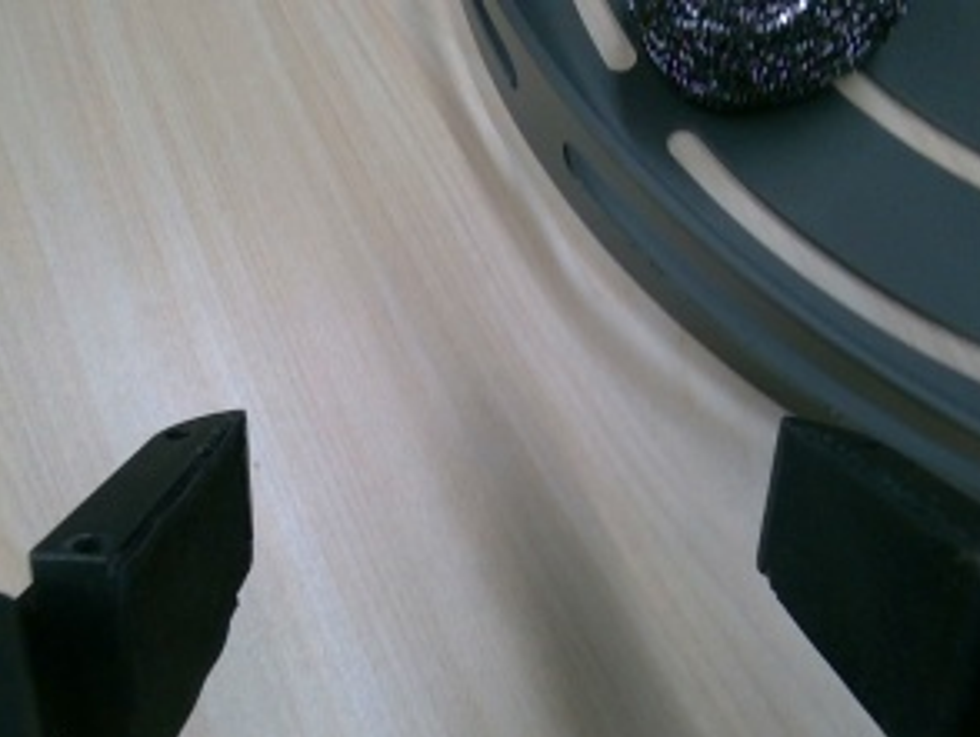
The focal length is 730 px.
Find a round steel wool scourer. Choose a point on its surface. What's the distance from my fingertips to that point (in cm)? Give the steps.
Where the fingertips would meet: at (492, 442), depth ≈ 11.2 cm
Round steel wool scourer: at (748, 55), depth ≈ 15.6 cm
Ahead = object depth - fingertip depth = 15.6 - 11.2 = 4.4 cm
Right of the fingertips ≈ 5.9 cm
Down from the fingertips ≈ -8.1 cm
Total distance = √(ahead² + right² + down²) = √(4.4² + 5.9² + (-8.1)²) = 10.9 cm
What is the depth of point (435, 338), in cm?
17.5
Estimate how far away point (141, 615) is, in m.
0.067
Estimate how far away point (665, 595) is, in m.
0.155
